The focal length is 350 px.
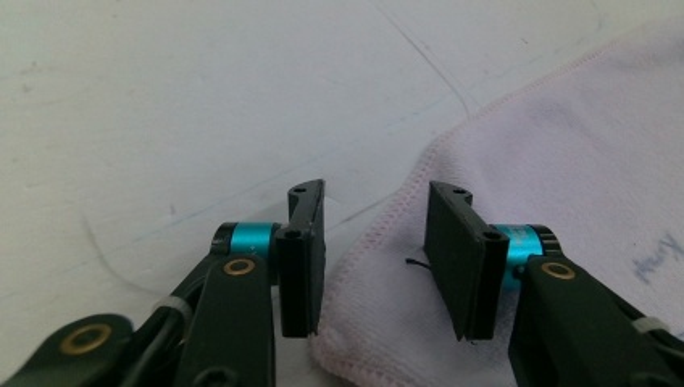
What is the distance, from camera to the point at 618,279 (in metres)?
0.120

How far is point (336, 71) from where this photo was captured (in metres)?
0.148

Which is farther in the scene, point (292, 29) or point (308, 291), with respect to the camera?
point (292, 29)

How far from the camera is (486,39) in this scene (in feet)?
0.569

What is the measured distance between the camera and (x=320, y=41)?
15.5cm

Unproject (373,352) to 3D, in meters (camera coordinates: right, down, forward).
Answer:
(0.007, 0.038, 0.082)

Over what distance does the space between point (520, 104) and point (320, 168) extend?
0.097 m

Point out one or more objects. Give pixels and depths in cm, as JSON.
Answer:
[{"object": "towel", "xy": [565, 162], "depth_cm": 14.3}]

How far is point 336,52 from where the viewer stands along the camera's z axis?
0.503ft

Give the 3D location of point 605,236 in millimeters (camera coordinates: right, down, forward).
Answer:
(97, 16, 128)

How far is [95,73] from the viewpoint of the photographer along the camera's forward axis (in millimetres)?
129

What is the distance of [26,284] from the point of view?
93 mm

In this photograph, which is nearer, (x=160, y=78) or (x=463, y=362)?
(x=463, y=362)

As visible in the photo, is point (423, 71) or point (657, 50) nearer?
point (423, 71)

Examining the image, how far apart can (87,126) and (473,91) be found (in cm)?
15.1

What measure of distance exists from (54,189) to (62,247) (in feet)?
0.066

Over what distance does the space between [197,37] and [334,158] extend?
0.080 metres

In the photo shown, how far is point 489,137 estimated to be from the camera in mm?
143
